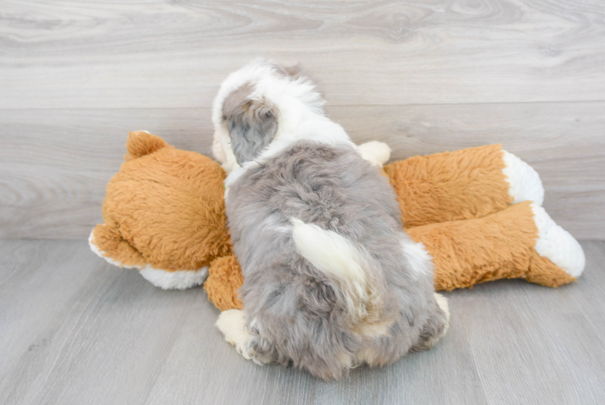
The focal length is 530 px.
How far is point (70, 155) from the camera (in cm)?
66.2
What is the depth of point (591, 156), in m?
0.612
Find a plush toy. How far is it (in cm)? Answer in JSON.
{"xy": [429, 194], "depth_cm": 58.8}
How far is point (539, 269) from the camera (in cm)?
55.2
